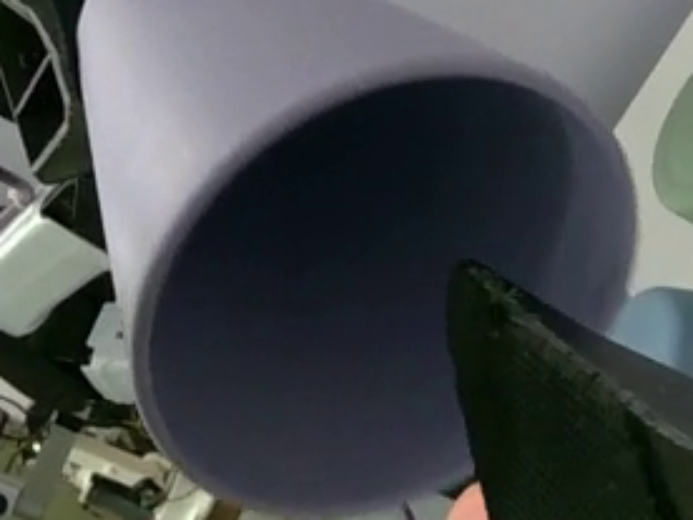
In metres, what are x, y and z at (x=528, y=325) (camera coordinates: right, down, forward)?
(0.020, 0.007, 0.117)

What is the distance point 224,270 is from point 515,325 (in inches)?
3.71

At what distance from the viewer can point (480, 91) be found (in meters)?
0.183

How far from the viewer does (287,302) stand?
20.1 cm

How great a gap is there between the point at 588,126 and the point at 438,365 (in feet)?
0.176

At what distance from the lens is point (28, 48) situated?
297mm

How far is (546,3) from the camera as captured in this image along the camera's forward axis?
0.820 meters

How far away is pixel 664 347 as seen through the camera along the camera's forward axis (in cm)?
33.4

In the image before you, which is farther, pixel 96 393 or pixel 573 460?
pixel 96 393

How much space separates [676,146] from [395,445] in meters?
0.186

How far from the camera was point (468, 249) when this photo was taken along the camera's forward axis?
19.2 centimetres

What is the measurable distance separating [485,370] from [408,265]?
0.243 feet

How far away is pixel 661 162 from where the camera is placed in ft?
1.075

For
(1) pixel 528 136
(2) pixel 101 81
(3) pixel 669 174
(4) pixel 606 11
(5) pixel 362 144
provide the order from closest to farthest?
(1) pixel 528 136
(2) pixel 101 81
(5) pixel 362 144
(3) pixel 669 174
(4) pixel 606 11

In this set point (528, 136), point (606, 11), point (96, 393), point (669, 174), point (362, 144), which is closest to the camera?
point (528, 136)

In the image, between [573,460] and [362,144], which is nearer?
[573,460]

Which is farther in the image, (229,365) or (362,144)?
(362,144)

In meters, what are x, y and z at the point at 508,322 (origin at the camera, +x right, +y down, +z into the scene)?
(0.018, 0.007, 0.121)

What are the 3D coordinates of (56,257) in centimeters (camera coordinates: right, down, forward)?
(-15.5, -0.1, 51.5)

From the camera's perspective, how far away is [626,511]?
9.0 cm

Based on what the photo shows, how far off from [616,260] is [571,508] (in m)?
0.072

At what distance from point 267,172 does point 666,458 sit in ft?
0.506

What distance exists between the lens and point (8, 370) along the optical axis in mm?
630
